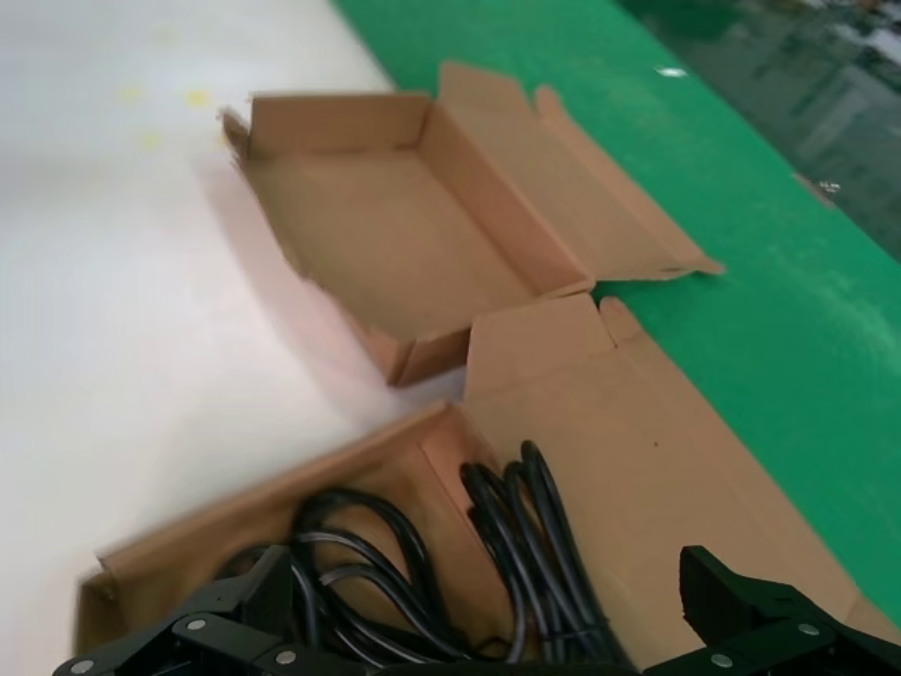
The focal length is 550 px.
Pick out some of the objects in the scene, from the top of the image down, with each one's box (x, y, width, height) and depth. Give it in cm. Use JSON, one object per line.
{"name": "open cardboard box", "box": [224, 63, 497, 321], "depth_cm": 49.1}
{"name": "open cardboard box", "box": [76, 294, 825, 374], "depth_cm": 35.9}
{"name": "black coiled cable", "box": [289, 441, 339, 227], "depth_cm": 26.7}

